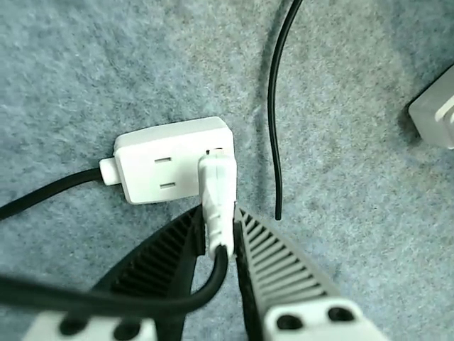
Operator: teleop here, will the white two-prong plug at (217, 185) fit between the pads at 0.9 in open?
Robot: Yes.
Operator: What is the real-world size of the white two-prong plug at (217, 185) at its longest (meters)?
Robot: 0.034 m.
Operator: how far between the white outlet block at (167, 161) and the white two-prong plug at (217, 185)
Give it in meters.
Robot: 0.029 m.
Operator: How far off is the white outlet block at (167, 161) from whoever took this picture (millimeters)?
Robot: 133 mm.
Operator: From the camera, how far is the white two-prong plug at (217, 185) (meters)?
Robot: 0.116 m.
